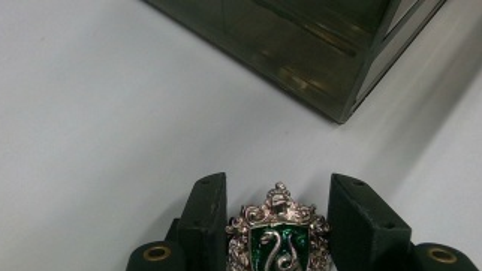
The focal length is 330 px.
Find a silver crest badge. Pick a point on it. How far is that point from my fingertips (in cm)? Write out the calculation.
Where the fingertips would meet: at (277, 201), depth ≈ 11.4 cm
Silver crest badge: at (279, 262), depth ≈ 8.4 cm
Ahead = object depth - fingertip depth = 8.4 - 11.4 = -3.0 cm
Right of the fingertips ≈ -0.2 cm
Down from the fingertips ≈ 1.4 cm
Straight-line distance = sqrt(ahead^2 + right^2 + down^2) = sqrt((-3.0)^2 + (-0.2)^2 + 1.4^2) = 3.3 cm
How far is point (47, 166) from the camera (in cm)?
12.4
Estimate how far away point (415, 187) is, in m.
0.12
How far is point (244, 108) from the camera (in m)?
0.14
